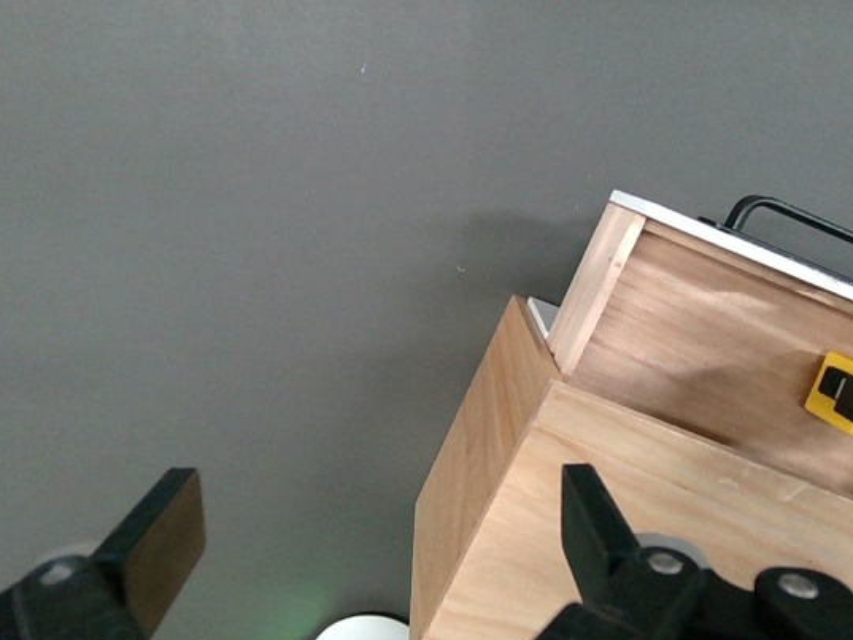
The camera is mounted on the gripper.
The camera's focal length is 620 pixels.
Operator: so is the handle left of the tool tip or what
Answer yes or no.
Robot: No.
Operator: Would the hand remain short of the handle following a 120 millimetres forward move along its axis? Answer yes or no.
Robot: Yes.
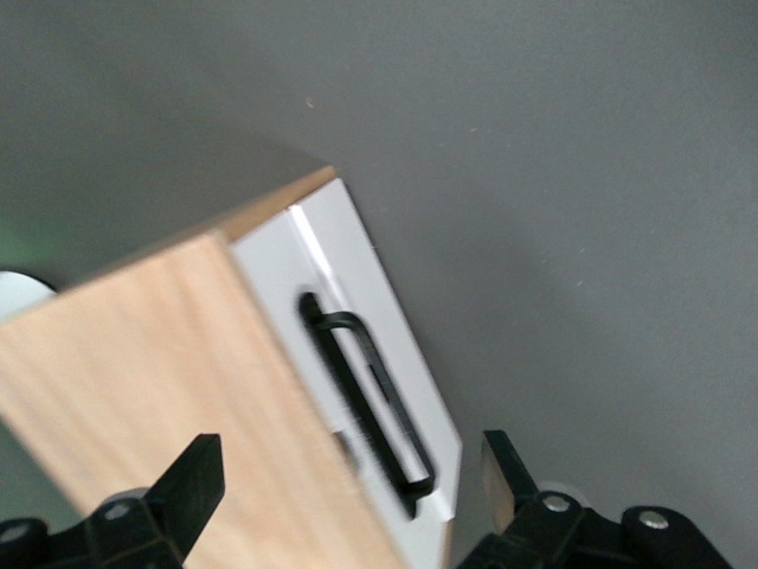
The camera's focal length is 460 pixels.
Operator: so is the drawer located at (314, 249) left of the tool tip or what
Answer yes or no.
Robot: Yes.
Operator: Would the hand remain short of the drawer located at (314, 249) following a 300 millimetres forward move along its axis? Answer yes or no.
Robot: No.
